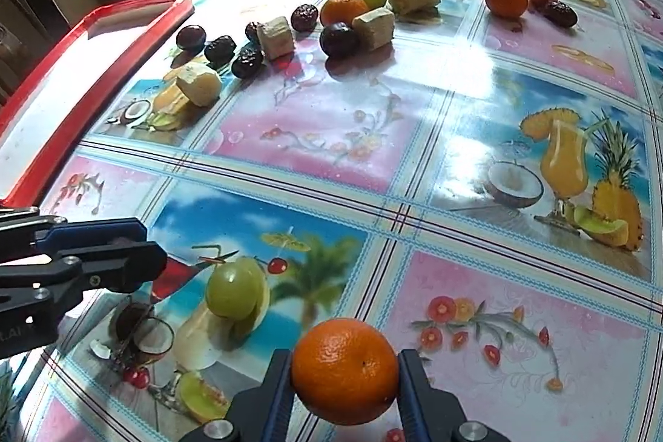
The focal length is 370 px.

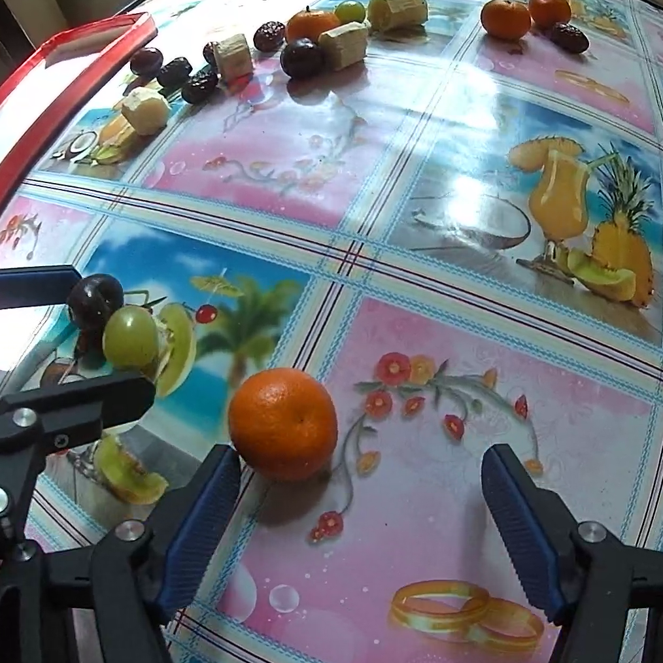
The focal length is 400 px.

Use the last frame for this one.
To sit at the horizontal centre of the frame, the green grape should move right.
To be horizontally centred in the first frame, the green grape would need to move right.
